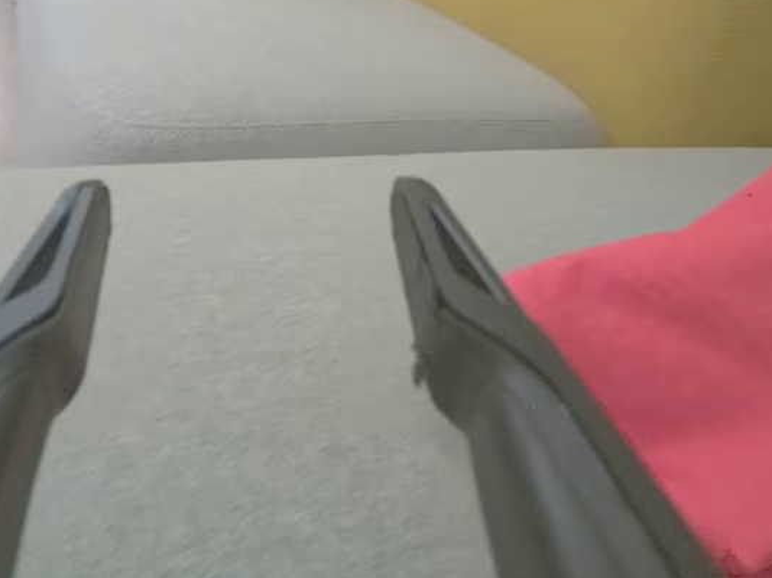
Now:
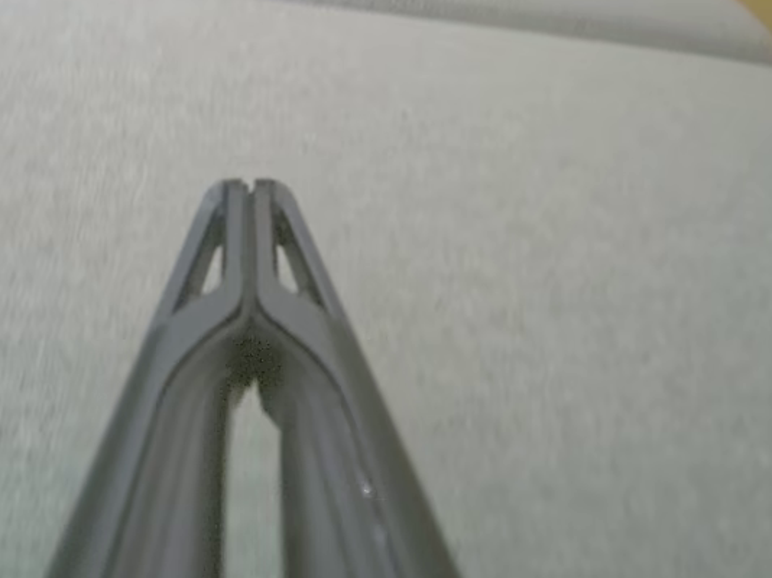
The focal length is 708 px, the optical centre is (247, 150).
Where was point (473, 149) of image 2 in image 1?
[288, 344]
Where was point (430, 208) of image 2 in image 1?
[240, 444]
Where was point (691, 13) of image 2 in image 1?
[508, 98]
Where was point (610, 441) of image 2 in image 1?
out of view
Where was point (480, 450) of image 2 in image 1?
out of view
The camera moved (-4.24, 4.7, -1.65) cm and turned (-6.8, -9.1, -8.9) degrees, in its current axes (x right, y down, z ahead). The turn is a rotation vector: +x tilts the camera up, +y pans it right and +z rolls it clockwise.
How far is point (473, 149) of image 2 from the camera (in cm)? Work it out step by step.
Same point in image 1: (288, 344)
Lens distortion: small
With the camera's turn undone = (288, 344) rotated by (6.8, 9.1, 8.9) degrees = (376, 272)
Shift in y = 272 - 149 = 123 px
Pixels from centre = 272 - 150 = 122 px
Depth = (focal length · move down - pixels from centre · move ahead) / shift = (708 · 4.7 - 122 · (-1.65)) / 123 = (3327.6 - (-201.3)) / 123 = 3528.9 / 123 = 28.7 cm
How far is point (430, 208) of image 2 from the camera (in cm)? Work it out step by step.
Same point in image 1: (240, 444)
Lens distortion: small
With the camera's turn undone = (240, 444) rotated by (6.8, 9.1, 8.9) degrees = (313, 355)
Shift in y = 355 - 208 = 147 px
Pixels from centre = 355 - 150 = 205 px
Depth = (focal length · move down - pixels from centre · move ahead) / shift = (708 · 4.7 - 205 · (-1.65)) / 147 = (3327.6 - (-338.25)) / 147 = 3665.85 / 147 = 24.9 cm
